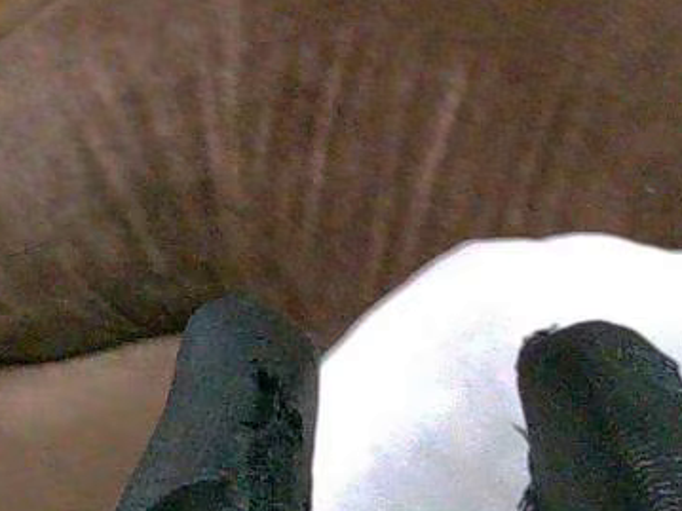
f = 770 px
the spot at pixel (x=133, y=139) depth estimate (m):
0.65
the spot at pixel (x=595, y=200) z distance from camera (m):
0.47
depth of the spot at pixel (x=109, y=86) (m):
0.64
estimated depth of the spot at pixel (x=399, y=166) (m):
0.57
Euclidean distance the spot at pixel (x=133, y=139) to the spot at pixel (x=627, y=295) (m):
0.45
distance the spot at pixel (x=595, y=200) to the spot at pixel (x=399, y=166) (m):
0.15
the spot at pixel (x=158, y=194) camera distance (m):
0.67
